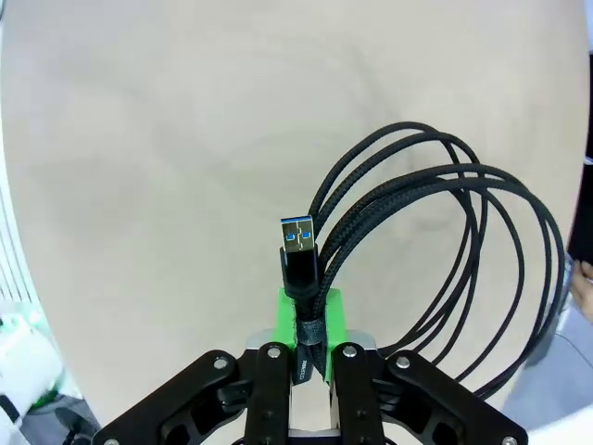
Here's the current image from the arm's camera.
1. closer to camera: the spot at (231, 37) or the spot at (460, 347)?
spot at (231, 37)
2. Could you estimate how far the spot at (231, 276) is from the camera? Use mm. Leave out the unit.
286
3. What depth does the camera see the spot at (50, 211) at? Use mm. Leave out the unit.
260
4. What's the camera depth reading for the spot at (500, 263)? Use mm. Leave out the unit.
287
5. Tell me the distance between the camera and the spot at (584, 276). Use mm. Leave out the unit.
400
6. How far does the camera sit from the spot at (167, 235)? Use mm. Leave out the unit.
271
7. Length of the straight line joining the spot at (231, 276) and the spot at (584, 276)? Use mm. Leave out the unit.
543
